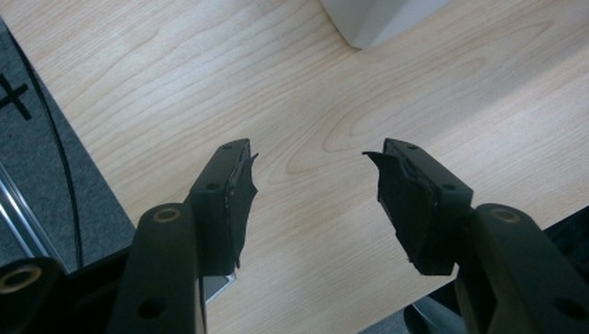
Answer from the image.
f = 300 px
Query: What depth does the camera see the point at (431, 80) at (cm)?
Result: 20.7 cm
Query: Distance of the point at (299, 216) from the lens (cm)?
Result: 21.4 cm
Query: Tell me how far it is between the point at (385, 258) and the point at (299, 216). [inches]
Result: 2.7 in
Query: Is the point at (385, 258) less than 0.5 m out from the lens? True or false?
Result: true
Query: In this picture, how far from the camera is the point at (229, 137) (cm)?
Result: 21.0 cm
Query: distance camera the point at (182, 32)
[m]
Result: 0.204 m
